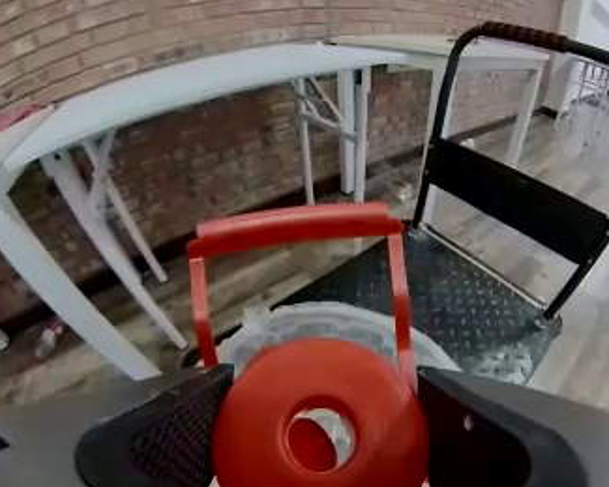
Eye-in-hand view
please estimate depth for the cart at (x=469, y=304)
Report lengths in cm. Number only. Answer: 70.6
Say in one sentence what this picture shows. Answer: A red object with a tall frame-like handle is held close to the camera between dark gripper fingers, with a black platform cart and white tables by a brick wall behind it.
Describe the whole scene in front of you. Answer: Your dark gripper fingers are on either side of a red rounded object with a hole in it and a red handle, with a whitish translucent round item behind it. A black platform cart with a textured deck stands on a wood-look floor. White tables with folding-style legs line a brick wall.
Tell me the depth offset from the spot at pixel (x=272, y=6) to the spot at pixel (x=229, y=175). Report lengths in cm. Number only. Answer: 31.6
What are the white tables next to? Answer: A brick wall.
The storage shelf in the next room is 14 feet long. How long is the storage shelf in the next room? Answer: The storage shelf in the next room is 14 feet long.
